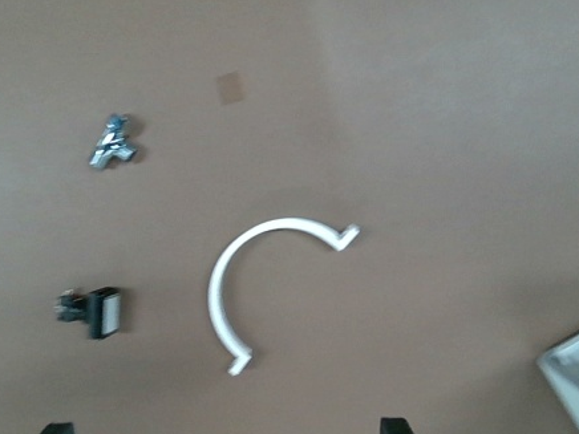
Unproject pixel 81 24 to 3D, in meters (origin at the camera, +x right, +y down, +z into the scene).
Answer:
(-0.213, -0.197, 0.522)

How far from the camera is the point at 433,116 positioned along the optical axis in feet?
1.75

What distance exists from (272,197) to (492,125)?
0.23 meters

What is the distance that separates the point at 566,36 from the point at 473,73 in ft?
0.32

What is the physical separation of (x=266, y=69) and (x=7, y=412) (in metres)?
0.47

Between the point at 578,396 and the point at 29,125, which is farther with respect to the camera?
the point at 29,125

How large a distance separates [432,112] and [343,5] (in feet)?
0.46

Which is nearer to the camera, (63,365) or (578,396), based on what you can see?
(578,396)

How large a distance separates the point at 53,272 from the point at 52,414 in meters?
0.16

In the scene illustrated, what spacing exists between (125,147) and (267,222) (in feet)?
0.54

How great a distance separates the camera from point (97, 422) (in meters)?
0.55

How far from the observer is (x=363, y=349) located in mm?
549

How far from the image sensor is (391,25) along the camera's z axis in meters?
0.53

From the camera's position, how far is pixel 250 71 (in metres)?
0.53

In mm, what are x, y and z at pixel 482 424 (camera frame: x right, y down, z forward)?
(208, 224, 555)

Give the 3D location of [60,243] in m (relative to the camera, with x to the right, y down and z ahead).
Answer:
(-0.246, 0.029, 0.537)

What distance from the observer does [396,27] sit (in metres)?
0.53

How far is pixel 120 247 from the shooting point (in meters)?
0.54

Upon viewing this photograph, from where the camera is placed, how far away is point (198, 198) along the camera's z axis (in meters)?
0.54

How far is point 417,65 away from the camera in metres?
0.53
